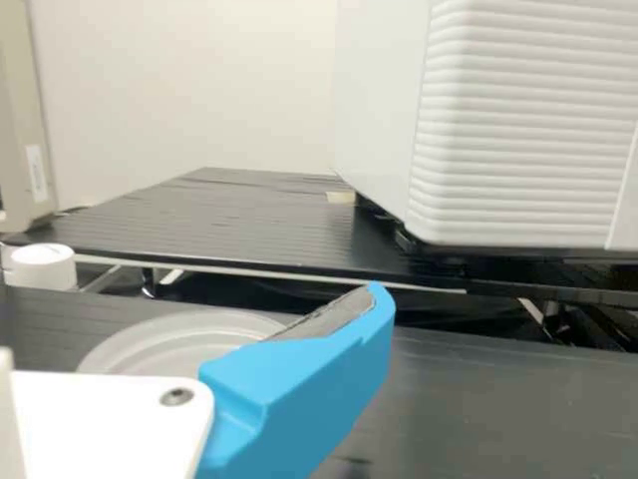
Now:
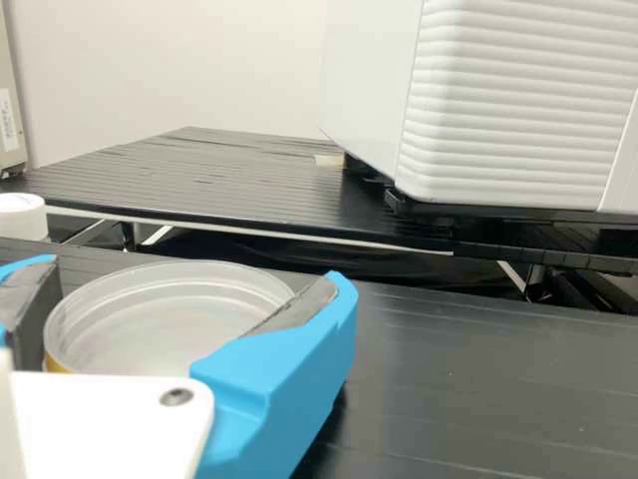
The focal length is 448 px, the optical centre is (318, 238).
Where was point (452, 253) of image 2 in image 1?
[464, 291]
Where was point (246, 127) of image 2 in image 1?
[260, 165]
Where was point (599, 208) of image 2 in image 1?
[607, 246]
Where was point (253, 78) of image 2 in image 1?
[266, 119]
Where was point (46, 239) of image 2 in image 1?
[74, 287]
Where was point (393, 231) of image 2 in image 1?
[406, 270]
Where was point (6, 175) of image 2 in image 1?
[37, 225]
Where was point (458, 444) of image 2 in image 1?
out of view
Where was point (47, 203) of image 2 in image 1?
[75, 252]
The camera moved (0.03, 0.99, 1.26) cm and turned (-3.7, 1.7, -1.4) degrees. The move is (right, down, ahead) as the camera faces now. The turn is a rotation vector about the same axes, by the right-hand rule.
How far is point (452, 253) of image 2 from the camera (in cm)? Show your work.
In image 1: (464, 291)
Lens distortion: small
Without the rotation = (464, 291) rotated by (3.7, -1.7, 1.4) degrees = (448, 265)
Parallax in y = 265 − 253 = 12 px
Pixels from centre = 265 − 238 = 27 px
Depth = (focal length × move down − pixels from centre × move ahead) / parallax = (448 × 0.99 − 27 × 1.26) / 12 = (443.52 − 34.02) / 12 = 409.5 / 12 = 34.1 cm
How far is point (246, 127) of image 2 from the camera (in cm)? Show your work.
In image 1: (260, 165)
Lens distortion: small
Without the rotation = (260, 165) rotated by (3.7, -1.7, 1.4) degrees = (248, 133)
Parallax in y = 133 − 127 = 6 px, too small to triangulate
Depth ≈ 96.7 cm
